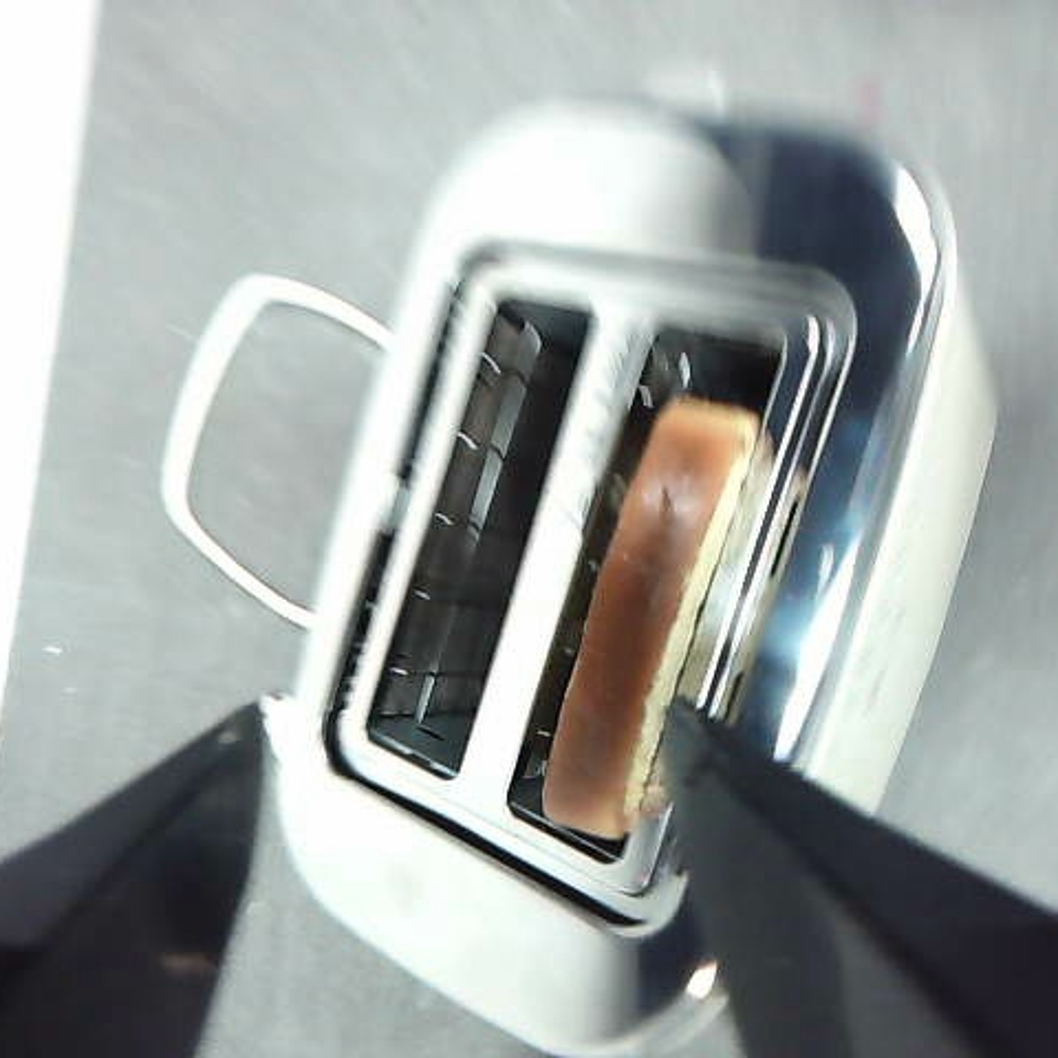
How wide is the bread, so I know how far to open the claw in inches?
Answer:
1.0
Along its longest axis, how long is the bread in inches?
Answer:
4.3
i need the depth for the toaster
Use inches.
Answer:
10.2
